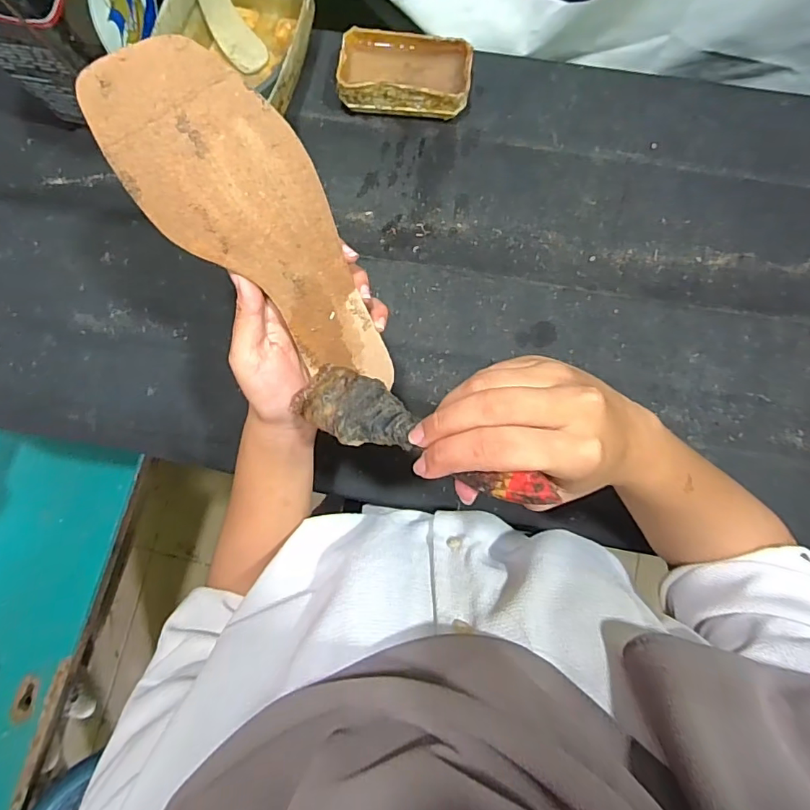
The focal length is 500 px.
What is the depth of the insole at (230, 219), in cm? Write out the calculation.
Endpoints: (85, 68), (394, 379)
Physical size ≈ 24.3 cm
Apparent size = sqrt((394 - 85)^2 + (379 - 68)^2) = 438 px
Distance = focal length * physical size / apparent size = 500 * 24.3 / 438 = 27.7 cm
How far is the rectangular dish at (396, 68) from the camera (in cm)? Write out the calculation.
Endpoints: (336, 68), (471, 82)
Physical size ≈ 13.5 cm
Apparent size = sqrt((471 - 336)^2 + (82 - 68)^2) = 136 px
Distance = focal length * physical size / apparent size = 500 * 13.5 / 136 = 49.6 cm
